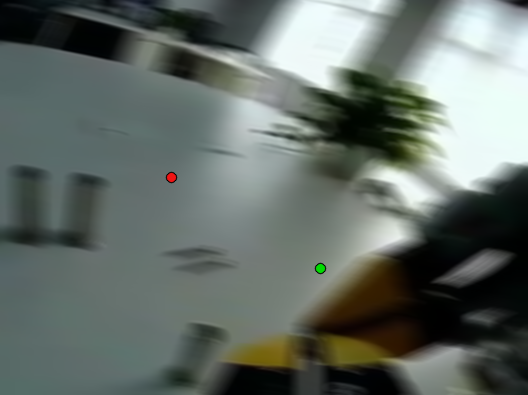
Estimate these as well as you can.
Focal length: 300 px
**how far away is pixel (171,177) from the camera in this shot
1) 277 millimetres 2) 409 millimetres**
2

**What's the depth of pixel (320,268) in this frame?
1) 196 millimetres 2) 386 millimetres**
2

